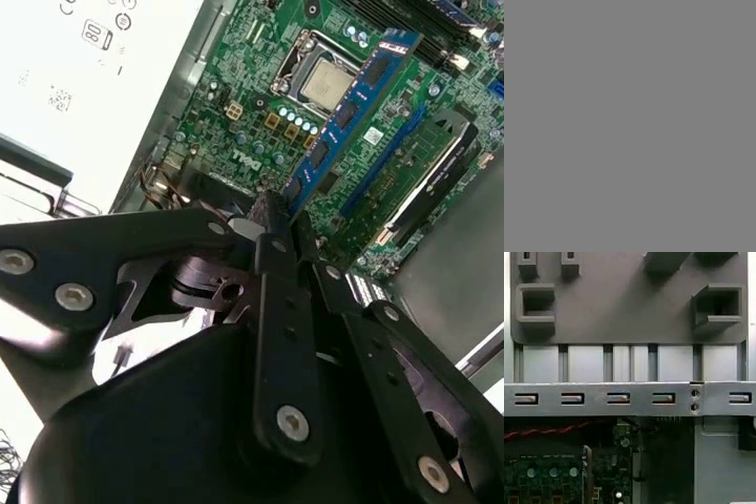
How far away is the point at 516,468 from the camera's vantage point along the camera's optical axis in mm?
342

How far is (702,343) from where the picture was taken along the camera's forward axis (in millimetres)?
390

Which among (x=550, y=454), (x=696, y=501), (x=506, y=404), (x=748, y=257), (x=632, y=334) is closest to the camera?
(x=506, y=404)

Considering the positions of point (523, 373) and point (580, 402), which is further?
point (523, 373)

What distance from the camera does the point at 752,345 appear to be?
40.0cm

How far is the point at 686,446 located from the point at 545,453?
5.97 inches

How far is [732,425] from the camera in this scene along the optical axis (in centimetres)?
22.7

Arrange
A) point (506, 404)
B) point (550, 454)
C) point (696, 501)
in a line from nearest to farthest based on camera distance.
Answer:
point (506, 404)
point (696, 501)
point (550, 454)

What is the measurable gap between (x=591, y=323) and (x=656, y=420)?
113 mm

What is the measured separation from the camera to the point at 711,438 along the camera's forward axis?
22.6 centimetres

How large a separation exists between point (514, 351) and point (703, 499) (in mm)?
217

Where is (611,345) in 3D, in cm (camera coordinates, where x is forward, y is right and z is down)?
(38.3, -1.7, -2.8)

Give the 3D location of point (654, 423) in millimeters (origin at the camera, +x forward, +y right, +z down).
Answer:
(320, 17, 34)

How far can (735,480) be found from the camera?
22.6cm

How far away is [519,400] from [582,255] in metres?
0.214

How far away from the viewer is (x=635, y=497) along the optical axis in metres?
0.362

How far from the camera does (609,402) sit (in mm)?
205

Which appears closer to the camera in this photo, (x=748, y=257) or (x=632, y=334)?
(x=632, y=334)

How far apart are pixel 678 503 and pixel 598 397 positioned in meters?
0.091

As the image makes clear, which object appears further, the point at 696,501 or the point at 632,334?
the point at 632,334

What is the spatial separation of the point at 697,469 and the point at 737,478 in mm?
21

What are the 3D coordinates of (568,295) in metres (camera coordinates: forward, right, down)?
(0.372, -0.054, -0.071)

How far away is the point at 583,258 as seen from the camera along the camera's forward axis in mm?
376
